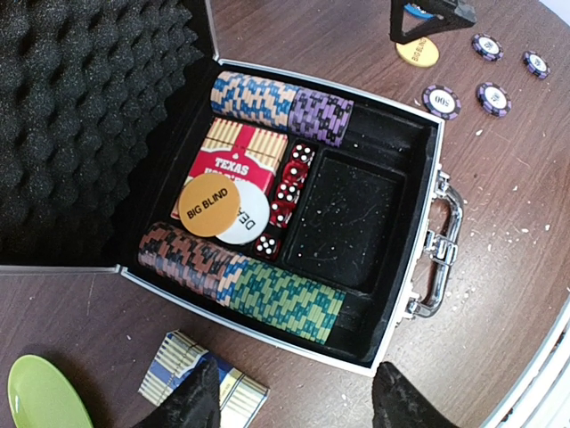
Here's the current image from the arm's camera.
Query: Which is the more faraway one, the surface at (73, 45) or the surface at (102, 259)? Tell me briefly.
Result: The surface at (102, 259) sits farther back.
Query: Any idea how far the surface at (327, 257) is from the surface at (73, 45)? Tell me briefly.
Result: ~21.3 cm
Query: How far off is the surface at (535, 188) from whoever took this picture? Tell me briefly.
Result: 22.9 cm.
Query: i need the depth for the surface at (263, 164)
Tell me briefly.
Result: Approximately 22.3 cm.
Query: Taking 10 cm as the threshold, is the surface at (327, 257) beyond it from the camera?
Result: Yes
